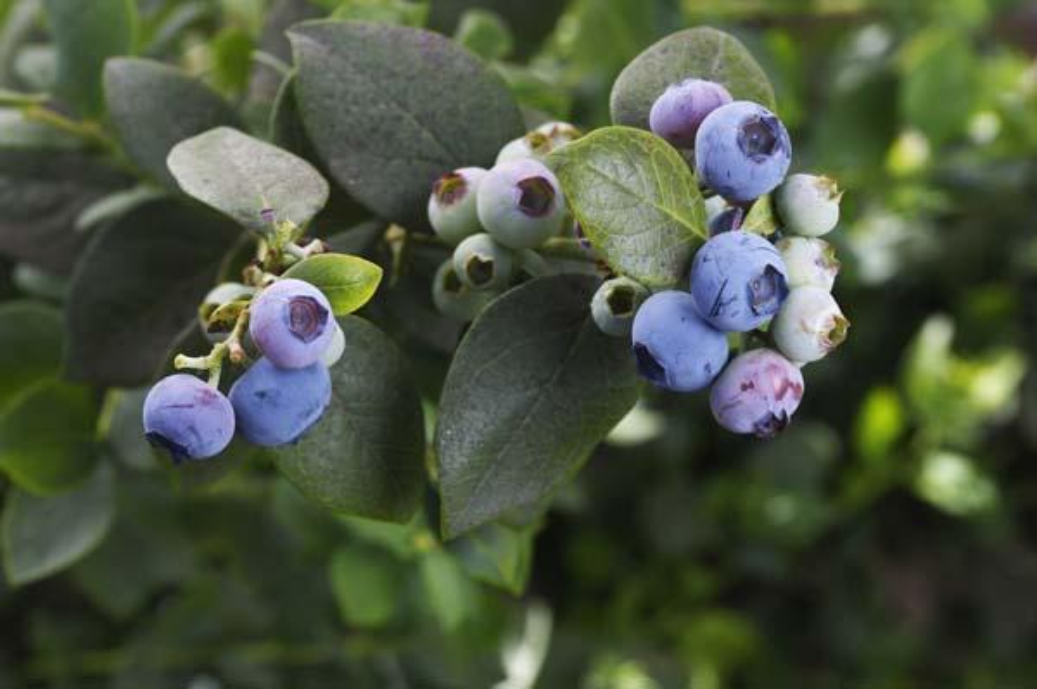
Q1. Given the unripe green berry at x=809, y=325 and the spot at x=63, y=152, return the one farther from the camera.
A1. The spot at x=63, y=152

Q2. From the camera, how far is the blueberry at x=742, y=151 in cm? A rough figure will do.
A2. 28 cm

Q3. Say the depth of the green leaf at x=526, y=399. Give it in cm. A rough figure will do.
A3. 30 cm

